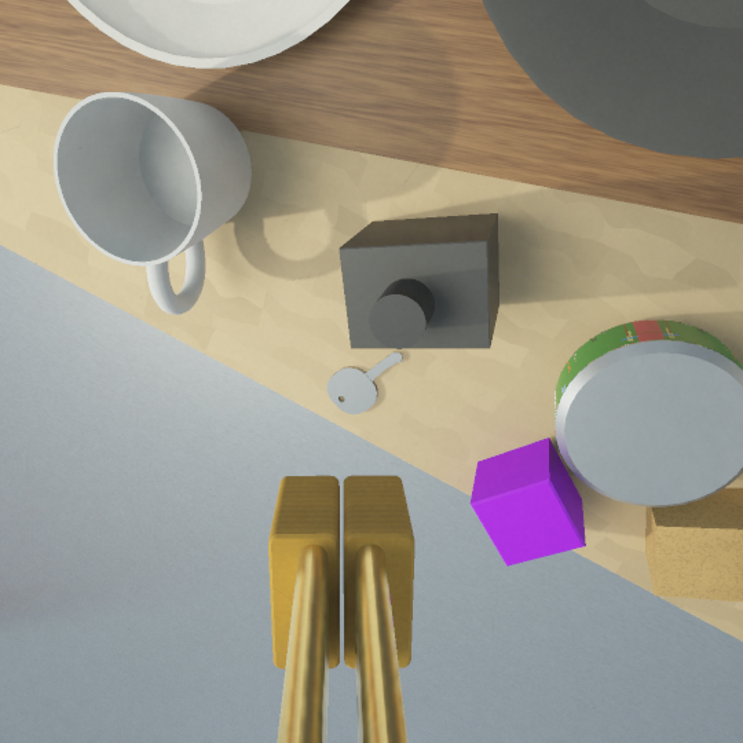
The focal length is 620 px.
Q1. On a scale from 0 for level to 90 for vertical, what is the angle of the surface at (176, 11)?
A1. 24°

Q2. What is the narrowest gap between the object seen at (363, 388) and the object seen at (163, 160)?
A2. 8.4 centimetres

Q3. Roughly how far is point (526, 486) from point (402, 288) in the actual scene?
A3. 12.3 centimetres

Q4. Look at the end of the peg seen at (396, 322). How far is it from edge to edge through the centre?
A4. 2.3 centimetres

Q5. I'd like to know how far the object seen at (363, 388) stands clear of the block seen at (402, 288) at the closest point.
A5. 2.5 centimetres

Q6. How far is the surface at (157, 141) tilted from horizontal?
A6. 0°

